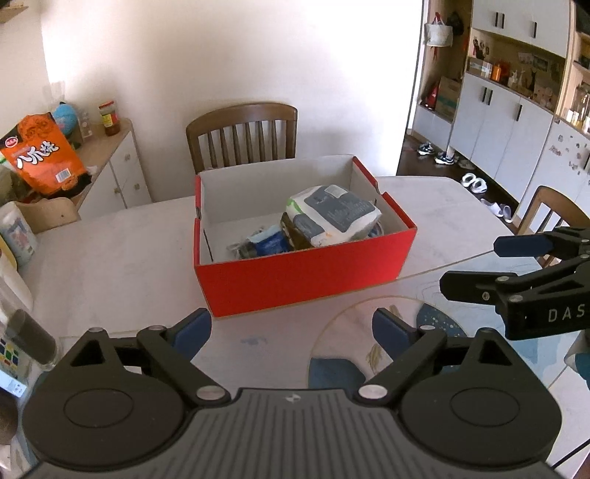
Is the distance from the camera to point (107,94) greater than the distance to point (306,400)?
Yes
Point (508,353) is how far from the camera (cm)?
6.4
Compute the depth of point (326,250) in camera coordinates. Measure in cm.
30.4
